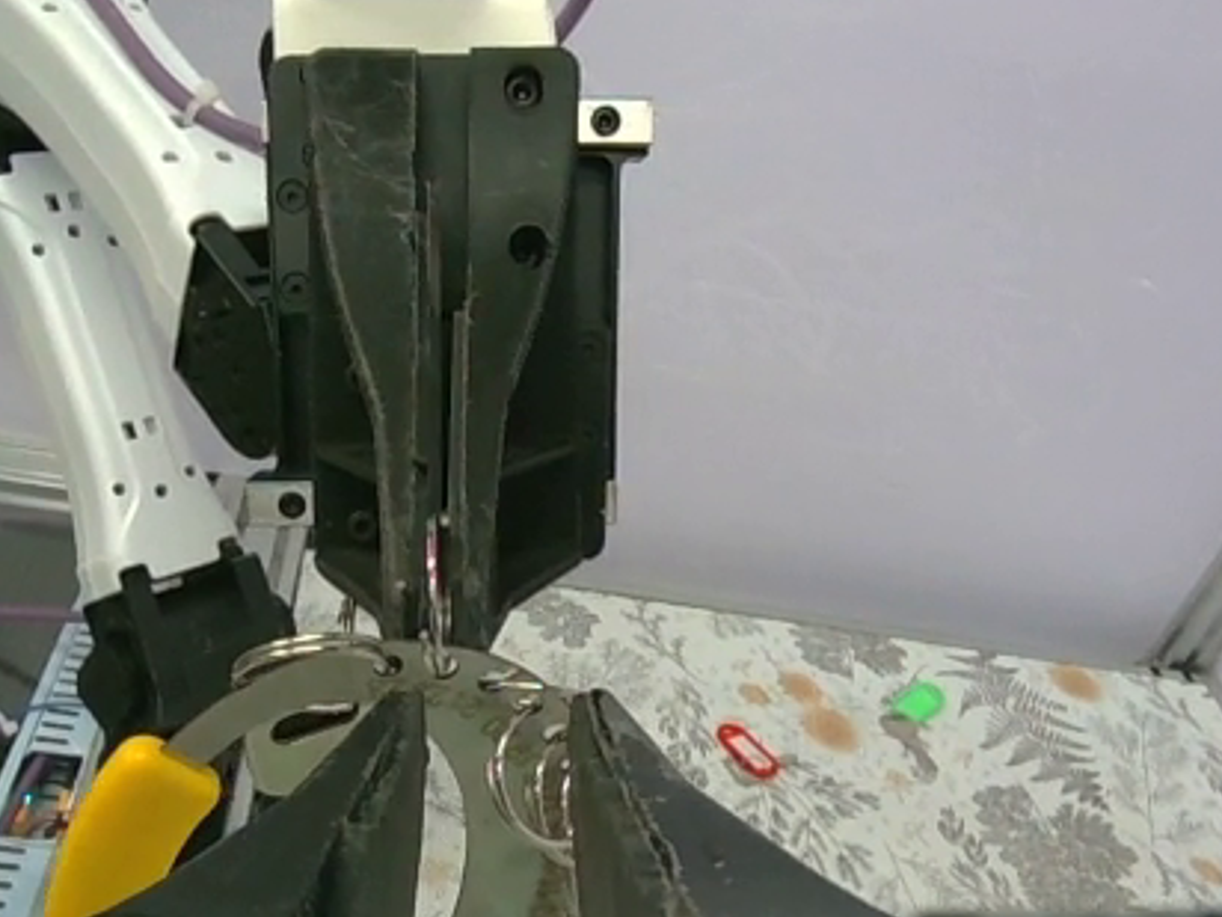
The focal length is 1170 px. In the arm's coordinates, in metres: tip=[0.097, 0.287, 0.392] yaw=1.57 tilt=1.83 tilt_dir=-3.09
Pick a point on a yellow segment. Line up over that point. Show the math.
Yellow segment: at (123, 835)
Going straight down, the gripper lands at: (475, 808)
Gap right in the picture ~ -0.048 m
Gap up in the picture ~ 0.003 m
Picture right, in the arm's axes = (cos(yaw), sin(yaw)) = (cos(1.57), sin(1.57)) = (0.001, 1.000)
Picture up, in the arm's axes = (-sin(yaw), cos(yaw)) = (-1.000, 0.001)
Move = gap right * picture right + gap up * picture up = -0.048 * (0.001, 1.000) + 0.003 * (-1.000, 0.001) = (-0.003, -0.048) m
New position = tip + move = (0.097, 0.287) + (-0.003, -0.048) = (0.094, 0.239) m
Distance to move = sqrt((-0.003)**2 + (-0.048)**2) = 0.048 m
Lined up to begin with (within 0.02 m)? 0.048 >= 0.02, so no
